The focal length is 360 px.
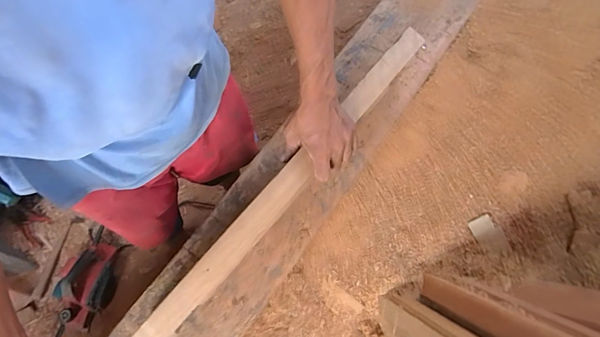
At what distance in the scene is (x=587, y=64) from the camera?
731 millimetres

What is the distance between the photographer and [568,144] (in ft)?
2.327

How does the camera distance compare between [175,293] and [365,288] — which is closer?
[175,293]

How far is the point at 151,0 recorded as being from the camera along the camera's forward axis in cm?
27.9

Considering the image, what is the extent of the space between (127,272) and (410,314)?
2.974 ft

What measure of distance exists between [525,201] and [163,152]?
69.6 centimetres

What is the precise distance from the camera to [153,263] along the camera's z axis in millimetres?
1118

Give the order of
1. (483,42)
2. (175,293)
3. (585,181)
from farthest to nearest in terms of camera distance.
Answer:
(483,42), (585,181), (175,293)

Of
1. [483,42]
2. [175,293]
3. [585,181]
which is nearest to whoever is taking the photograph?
[175,293]

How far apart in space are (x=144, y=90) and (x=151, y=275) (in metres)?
0.921

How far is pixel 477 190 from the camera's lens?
75.0 centimetres

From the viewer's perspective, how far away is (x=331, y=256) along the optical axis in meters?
0.782

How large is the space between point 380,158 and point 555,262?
0.394m

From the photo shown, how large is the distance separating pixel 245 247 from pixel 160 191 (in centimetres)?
29.1

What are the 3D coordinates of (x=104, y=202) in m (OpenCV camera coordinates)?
(-0.334, 0.058, 0.596)

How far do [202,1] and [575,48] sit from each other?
776 millimetres

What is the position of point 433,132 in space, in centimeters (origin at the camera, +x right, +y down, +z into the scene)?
(27.3, -7.4, 74.7)

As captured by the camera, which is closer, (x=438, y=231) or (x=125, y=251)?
(x=438, y=231)

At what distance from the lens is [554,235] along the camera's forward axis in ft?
2.358

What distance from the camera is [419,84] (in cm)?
72.7

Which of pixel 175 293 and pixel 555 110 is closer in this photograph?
pixel 175 293

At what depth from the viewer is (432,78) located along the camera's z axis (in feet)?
2.477

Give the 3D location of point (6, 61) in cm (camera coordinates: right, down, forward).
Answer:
(-19.1, -6.9, 22.9)
